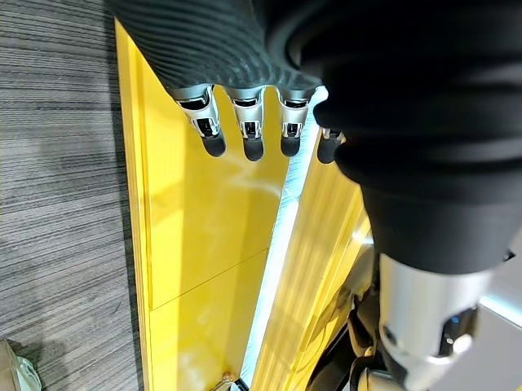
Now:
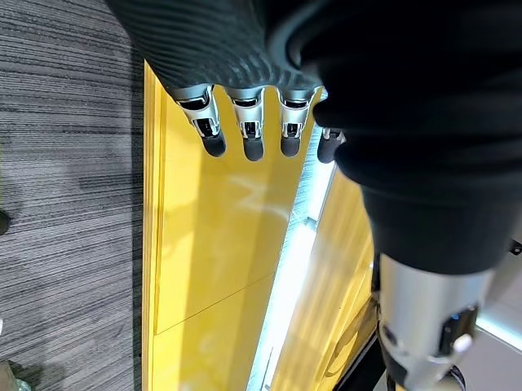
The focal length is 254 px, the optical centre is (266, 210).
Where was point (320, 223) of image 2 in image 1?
[301, 198]
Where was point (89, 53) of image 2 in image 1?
[58, 22]
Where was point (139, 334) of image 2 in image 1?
[136, 310]
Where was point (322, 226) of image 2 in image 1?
[303, 201]
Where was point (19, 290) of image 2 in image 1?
[11, 271]
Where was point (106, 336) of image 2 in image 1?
[104, 313]
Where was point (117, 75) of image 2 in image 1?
[90, 45]
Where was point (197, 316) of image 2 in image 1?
[192, 292]
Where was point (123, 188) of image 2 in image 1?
[108, 167]
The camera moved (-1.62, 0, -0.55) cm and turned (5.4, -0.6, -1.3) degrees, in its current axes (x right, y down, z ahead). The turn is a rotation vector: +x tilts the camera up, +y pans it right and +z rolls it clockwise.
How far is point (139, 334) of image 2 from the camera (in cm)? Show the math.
In image 1: (136, 310)
Lens distortion: small
Corrected for the turn = (136, 310) rotated by (-5.4, 0.6, 1.3) degrees = (131, 335)
Parallax in x = 131 − 139 = -8 px, too small to triangulate
Depth by eye ≈ 73.2 cm
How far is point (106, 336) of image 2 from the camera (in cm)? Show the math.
In image 1: (104, 313)
Lens distortion: small
Corrected for the turn = (104, 313) rotated by (-5.4, 0.6, 1.3) degrees = (98, 337)
Parallax in x = 98 − 106 = -8 px, too small to triangulate
Depth by eye ≈ 65.0 cm
